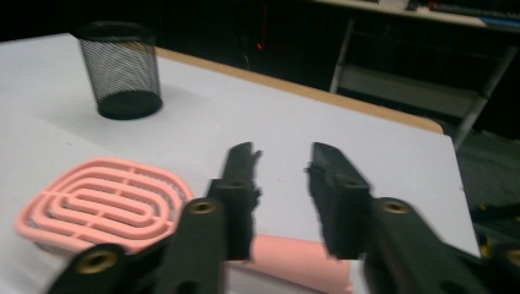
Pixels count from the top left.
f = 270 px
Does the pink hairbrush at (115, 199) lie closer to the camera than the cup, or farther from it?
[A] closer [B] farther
A

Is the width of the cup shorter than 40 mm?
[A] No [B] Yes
A

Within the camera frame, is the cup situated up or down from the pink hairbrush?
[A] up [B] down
A

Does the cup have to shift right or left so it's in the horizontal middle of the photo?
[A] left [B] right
B

